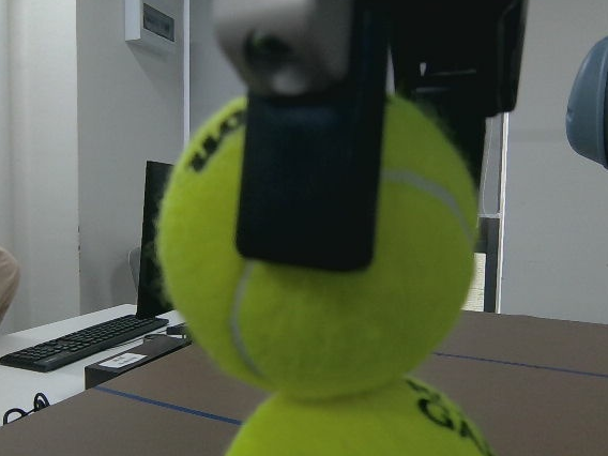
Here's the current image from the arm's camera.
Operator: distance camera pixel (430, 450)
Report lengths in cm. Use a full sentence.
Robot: The depth of pixel (430, 450) is 8.6 centimetres.
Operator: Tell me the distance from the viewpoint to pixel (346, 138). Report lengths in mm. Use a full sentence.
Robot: In camera coordinates, pixel (346, 138) has a depth of 77 millimetres.
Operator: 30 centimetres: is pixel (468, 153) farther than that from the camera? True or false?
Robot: False
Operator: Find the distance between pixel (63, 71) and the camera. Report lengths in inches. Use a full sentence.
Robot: Pixel (63, 71) sits 85.8 inches from the camera.
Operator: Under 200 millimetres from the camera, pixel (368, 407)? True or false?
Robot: True
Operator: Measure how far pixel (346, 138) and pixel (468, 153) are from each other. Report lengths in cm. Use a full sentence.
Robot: Pixel (346, 138) and pixel (468, 153) are 8.9 centimetres apart.
